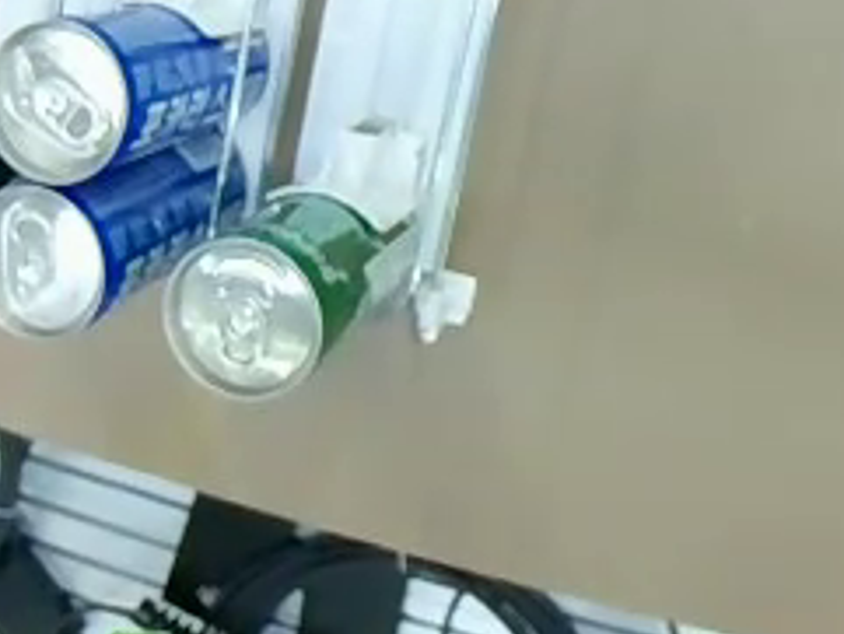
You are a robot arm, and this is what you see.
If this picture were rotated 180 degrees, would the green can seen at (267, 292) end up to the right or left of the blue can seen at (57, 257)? Left
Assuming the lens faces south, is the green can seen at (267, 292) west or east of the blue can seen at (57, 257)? West
